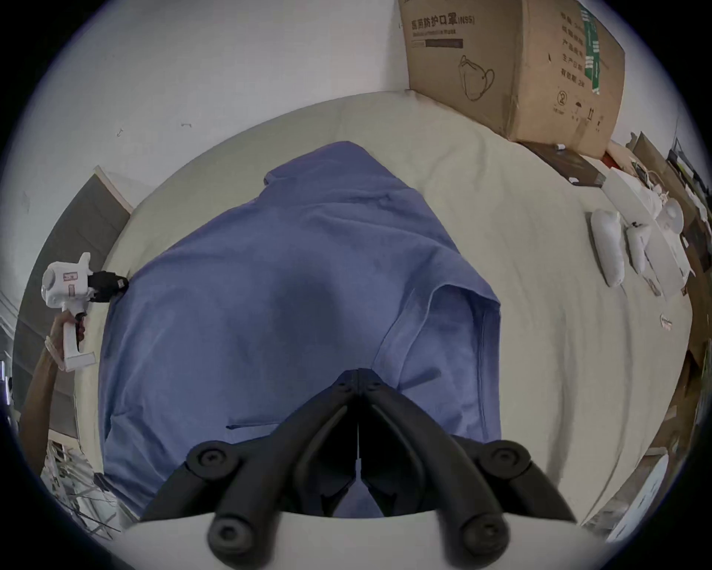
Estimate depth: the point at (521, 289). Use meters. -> Looks like 0.150 m.
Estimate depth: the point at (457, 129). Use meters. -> Looks like 0.321 m.
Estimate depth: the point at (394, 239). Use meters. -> Looks like 0.192 m.
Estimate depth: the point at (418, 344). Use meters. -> Looks like 0.147 m.
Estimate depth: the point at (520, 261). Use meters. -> Looks like 0.163 m.
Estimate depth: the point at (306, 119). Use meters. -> Looks like 0.481 m.
